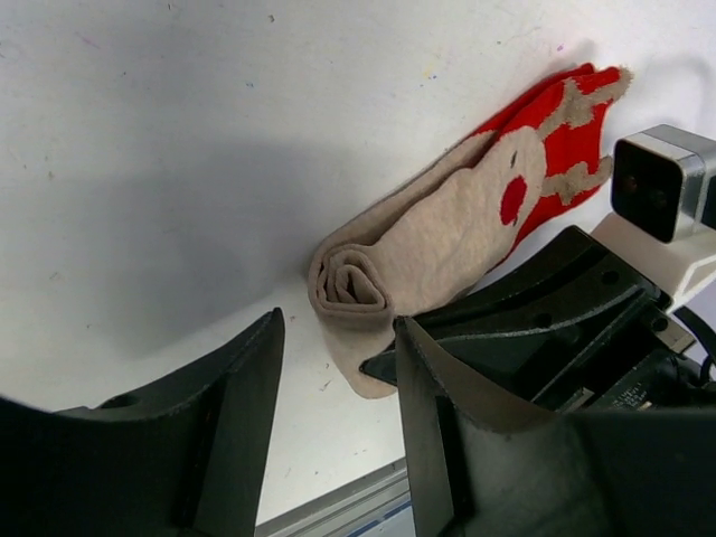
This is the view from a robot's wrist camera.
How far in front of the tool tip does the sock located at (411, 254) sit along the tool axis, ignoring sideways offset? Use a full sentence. In the gripper's forward direction, the gap from the tips to the sock measures 3.6 cm.
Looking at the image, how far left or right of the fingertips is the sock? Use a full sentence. The sideways correction needed to align the end effector with the sock is 2.7 cm to the right.
